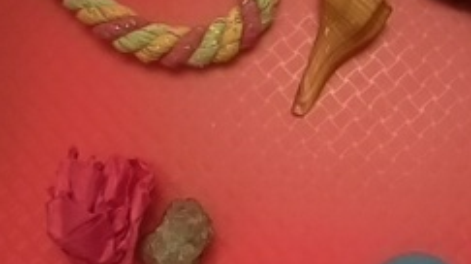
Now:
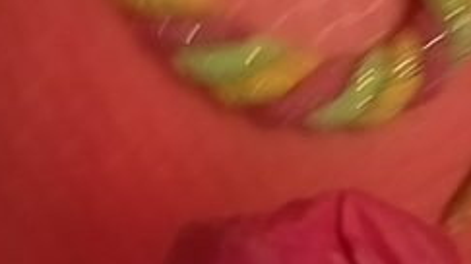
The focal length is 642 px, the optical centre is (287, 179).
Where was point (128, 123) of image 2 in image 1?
[100, 89]
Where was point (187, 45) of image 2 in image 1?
[116, 35]
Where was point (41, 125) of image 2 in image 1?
[55, 99]
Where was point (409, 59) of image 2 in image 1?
[234, 16]
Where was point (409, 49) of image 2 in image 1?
[234, 12]
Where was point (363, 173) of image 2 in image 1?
[235, 91]
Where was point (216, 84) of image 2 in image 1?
[134, 51]
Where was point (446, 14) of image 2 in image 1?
out of view
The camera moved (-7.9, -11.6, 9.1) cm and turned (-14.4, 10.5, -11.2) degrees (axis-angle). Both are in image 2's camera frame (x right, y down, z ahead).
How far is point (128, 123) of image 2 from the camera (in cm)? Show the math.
In image 1: (100, 89)
Lens distortion: small
Corrected for the turn = (100, 89) rotated by (14.4, -10.5, 11.2) degrees = (-16, -153)
Parallax in y = -153 - 123 = -276 px
Pixels from centre = -153 - 179 = -332 px
Depth = (focal length * move down - pixels from centre * move ahead) / parallax = (642 * (-11.6) - (-332) * 9.1) / (-276) = (-7447.2 - (-3021.2)) / (-276) = -4426 / (-276) = 16.0 cm
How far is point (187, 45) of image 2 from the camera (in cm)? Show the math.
In image 1: (116, 35)
Lens distortion: small
Corrected for the turn = (116, 35) rotated by (14.4, -10.5, 11.2) degrees = (11, -216)
Parallax in y = -216 - 45 = -261 px
Pixels from centre = -216 - 179 = -395 px
Depth = (focal length * move down - pixels from centre * move ahead) / parallax = (642 * (-11.6) - (-395) * 9.1) / (-261) = (-7447.2 - (-3594.5)) / (-261) = -3852.7 / (-261) = 14.8 cm
